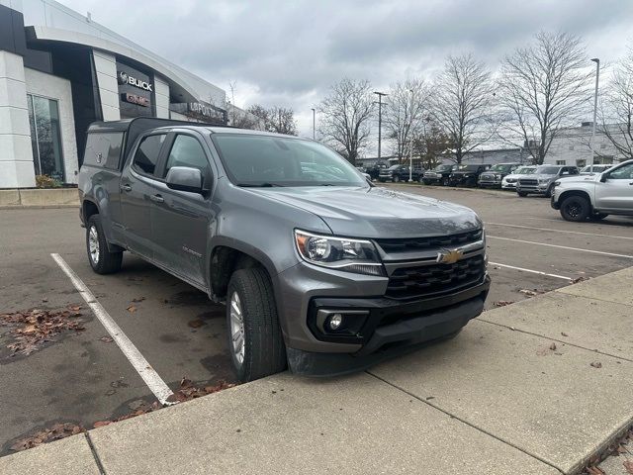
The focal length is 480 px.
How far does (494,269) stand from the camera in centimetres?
729

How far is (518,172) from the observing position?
29.7 meters

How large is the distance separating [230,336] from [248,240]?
0.80 meters

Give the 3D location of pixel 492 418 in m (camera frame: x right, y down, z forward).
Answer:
(1.03, 1.05, 2.81)

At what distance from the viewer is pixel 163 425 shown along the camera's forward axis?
2.70 metres

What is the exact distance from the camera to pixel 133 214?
518 centimetres

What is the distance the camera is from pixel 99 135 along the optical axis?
6.46m

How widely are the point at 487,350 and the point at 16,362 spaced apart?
3708 mm

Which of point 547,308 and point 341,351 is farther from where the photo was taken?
point 547,308

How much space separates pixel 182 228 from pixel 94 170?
2.96 meters

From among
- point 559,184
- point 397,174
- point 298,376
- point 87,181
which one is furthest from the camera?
point 397,174

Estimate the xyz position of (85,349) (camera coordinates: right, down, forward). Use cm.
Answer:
(-194, 94, 404)

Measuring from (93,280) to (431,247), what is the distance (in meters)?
4.89

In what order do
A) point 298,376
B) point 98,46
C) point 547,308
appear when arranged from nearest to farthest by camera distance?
point 298,376 < point 547,308 < point 98,46

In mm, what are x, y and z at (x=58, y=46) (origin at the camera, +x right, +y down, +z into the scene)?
(-11124, -8263, 20766)

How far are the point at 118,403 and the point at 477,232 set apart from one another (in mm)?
2783

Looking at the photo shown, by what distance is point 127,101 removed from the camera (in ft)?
81.4

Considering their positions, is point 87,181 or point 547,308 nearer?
point 547,308

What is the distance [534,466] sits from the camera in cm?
238

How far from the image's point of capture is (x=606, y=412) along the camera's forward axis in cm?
290

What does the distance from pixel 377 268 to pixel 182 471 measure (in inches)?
58.4

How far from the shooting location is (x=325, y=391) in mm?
3086

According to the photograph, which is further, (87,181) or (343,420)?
(87,181)
